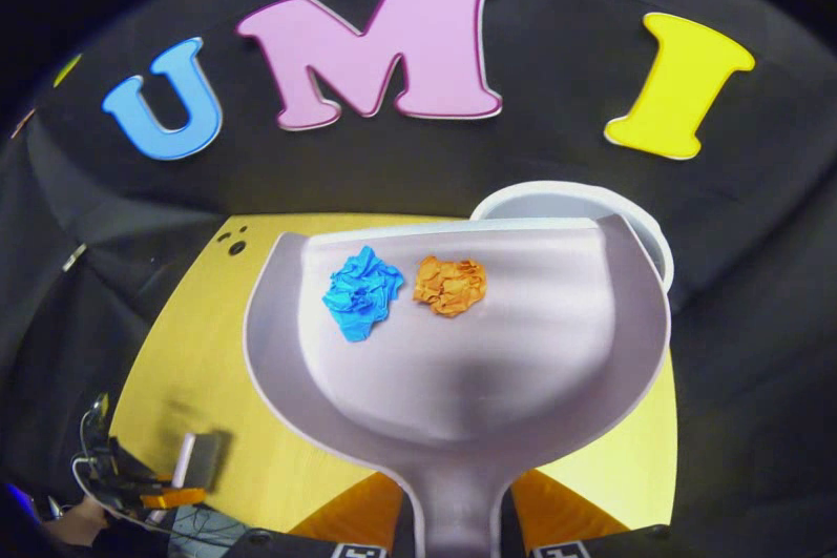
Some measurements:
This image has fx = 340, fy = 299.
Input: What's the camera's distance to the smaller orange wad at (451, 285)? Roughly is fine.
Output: About 18 centimeters.
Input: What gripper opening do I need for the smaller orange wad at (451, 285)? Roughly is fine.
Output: About 4 centimeters.
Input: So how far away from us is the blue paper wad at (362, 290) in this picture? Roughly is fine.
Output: About 18 centimeters.
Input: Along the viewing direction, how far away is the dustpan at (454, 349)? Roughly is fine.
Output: About 17 centimeters.
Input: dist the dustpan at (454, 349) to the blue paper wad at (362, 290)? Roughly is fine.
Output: About 6 centimeters.
